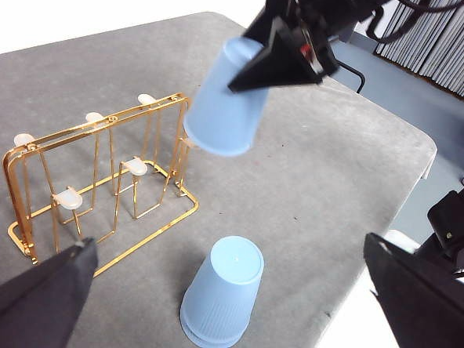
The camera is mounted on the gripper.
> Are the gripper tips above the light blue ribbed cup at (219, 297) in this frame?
Yes.
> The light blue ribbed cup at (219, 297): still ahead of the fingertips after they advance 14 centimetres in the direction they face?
Yes.
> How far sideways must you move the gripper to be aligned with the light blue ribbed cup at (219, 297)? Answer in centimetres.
1.3 centimetres left.
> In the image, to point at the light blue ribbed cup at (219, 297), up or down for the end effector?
Down.
